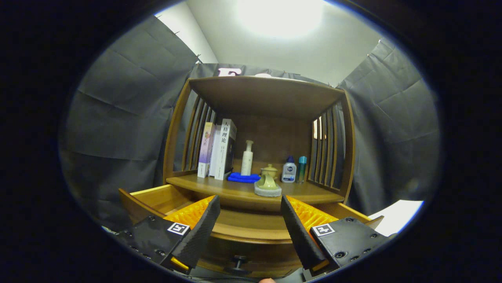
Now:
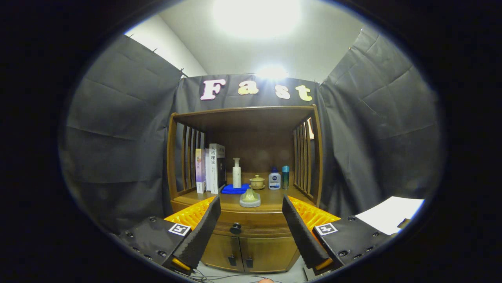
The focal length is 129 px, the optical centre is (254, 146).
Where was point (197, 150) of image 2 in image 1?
[208, 124]
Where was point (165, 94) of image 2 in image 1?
[177, 75]
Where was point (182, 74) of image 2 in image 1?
[198, 60]
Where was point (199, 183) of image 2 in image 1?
[202, 164]
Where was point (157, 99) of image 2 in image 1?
[169, 78]
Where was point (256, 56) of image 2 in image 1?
[273, 54]
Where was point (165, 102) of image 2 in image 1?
[176, 83]
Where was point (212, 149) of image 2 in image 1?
[225, 125]
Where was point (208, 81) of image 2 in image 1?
[224, 69]
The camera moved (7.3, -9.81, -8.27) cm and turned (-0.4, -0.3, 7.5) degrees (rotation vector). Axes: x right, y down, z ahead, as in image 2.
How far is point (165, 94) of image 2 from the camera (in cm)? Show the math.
Match in image 1: (177, 75)
Lens distortion: too large to triangulate
Depth ≈ 103.0 cm
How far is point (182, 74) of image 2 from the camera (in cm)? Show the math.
Match in image 1: (198, 60)
Lens distortion: too large to triangulate
Depth ≈ 131.3 cm
